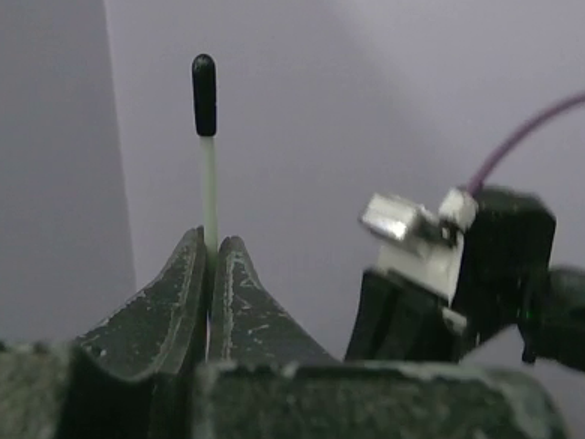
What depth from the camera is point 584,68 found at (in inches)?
28.02

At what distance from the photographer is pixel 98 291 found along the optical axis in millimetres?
909

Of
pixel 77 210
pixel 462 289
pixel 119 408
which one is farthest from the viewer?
pixel 77 210

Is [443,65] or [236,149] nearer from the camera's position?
[443,65]

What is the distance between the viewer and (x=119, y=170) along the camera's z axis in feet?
3.020

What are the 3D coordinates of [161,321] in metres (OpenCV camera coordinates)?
(-0.020, 0.015, 0.089)

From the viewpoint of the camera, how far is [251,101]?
2.775ft

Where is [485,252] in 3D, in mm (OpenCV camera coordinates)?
(131, 22, 415)

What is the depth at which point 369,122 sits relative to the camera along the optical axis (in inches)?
31.67

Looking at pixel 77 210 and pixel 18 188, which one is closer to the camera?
pixel 18 188

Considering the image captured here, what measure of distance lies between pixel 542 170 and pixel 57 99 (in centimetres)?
63.7

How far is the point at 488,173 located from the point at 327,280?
1.003ft

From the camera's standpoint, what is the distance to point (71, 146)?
2.633 feet

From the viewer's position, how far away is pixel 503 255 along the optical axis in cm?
42.5

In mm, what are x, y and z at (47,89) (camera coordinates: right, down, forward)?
(-324, -172, 741)

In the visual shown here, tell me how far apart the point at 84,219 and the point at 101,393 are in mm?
863

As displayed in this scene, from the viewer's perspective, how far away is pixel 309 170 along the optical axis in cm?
85.2

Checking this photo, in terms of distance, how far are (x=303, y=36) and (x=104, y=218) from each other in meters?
0.410

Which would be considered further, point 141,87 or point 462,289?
point 141,87

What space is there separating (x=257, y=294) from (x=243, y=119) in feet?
2.544

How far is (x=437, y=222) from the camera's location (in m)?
0.402

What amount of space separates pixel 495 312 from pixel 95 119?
0.635m

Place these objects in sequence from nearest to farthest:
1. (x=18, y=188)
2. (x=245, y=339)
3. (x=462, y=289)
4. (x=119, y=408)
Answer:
(x=119, y=408) → (x=245, y=339) → (x=462, y=289) → (x=18, y=188)
